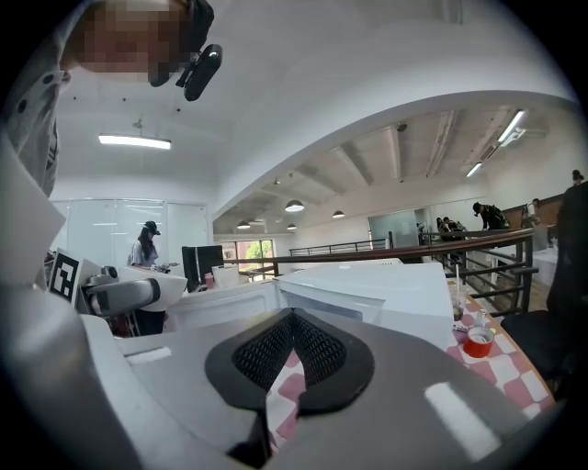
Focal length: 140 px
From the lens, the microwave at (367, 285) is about 0.9 feet away.
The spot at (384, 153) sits 12.1 feet from the camera.
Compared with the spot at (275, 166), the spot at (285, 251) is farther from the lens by 18.1 feet.
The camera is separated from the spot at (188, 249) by 4.3 feet.
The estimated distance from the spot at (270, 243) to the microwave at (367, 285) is 22.8 feet.
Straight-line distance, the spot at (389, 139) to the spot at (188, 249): 16.6 feet.
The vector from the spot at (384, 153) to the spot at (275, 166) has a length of 13.7 feet.
